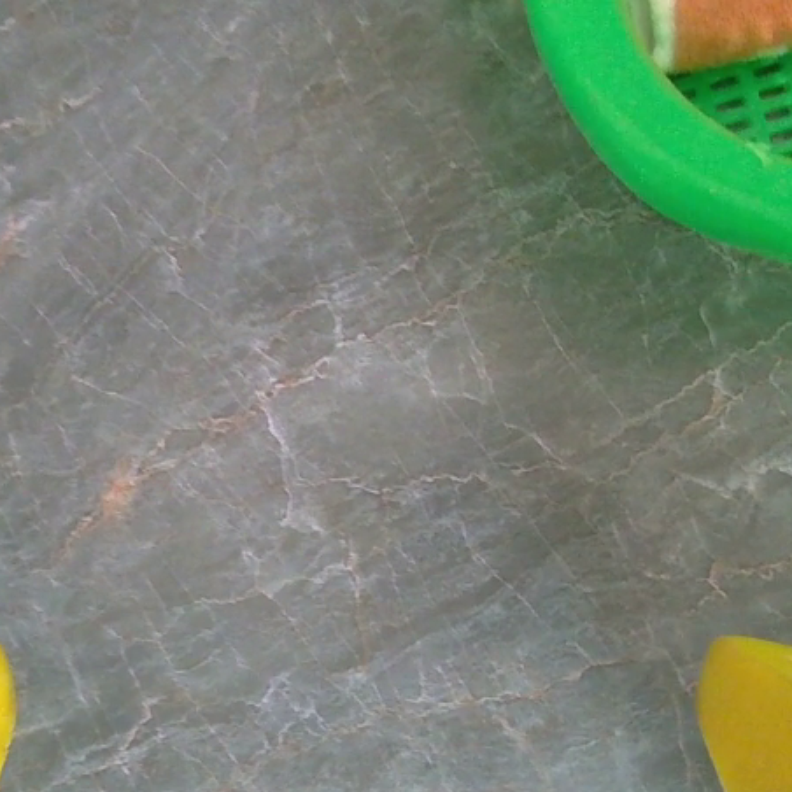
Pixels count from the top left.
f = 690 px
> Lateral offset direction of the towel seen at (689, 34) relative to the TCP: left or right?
right
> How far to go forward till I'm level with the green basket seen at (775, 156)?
about 0.051 m
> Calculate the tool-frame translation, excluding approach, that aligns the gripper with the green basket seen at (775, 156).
right by 0.069 m and up by 0.062 m
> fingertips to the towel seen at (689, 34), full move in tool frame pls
right by 0.088 m, up by 0.084 m and forward by 0.136 m
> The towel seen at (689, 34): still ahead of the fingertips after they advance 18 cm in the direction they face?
no
